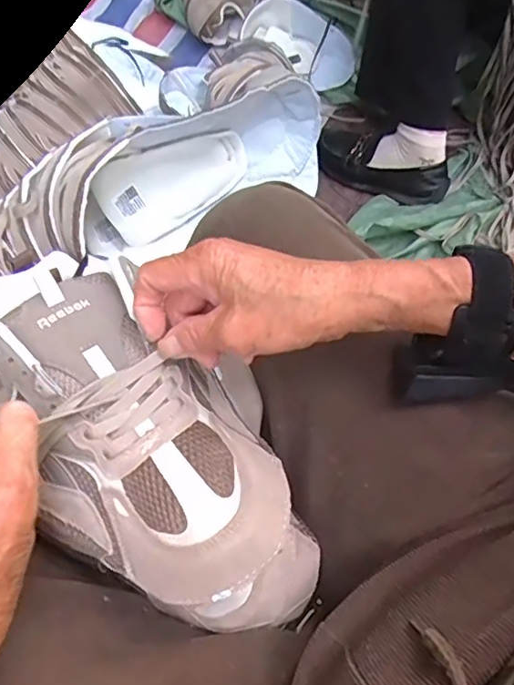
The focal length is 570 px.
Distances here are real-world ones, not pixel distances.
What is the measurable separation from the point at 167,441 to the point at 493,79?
87.5 centimetres

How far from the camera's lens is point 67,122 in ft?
2.872

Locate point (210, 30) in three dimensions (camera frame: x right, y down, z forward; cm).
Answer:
(-9.5, -64.2, 113.3)

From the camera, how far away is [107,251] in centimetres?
53.6

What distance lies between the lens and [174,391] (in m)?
0.348

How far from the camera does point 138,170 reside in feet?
1.615

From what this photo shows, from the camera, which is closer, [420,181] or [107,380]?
[107,380]

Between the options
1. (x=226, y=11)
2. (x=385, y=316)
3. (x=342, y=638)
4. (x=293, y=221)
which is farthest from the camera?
(x=226, y=11)

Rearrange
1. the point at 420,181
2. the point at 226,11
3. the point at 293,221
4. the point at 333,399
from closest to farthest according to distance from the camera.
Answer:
the point at 333,399, the point at 293,221, the point at 420,181, the point at 226,11

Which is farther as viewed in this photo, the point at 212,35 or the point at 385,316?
the point at 212,35

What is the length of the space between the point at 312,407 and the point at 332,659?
144 mm

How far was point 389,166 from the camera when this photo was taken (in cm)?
94.7

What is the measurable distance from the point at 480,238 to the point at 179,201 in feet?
1.988

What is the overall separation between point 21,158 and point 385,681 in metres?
0.851

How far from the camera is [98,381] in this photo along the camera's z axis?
1.124ft

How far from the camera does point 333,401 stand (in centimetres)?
37.9

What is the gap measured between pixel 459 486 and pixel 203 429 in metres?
0.157

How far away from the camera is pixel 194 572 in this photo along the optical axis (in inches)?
12.01

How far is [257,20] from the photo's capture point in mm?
1136

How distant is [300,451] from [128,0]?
1264mm

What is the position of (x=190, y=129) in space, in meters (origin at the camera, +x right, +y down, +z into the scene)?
(-0.053, -0.170, 0.445)

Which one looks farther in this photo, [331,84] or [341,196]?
[331,84]

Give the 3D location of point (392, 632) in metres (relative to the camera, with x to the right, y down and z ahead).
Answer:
(0.069, 0.147, 0.304)
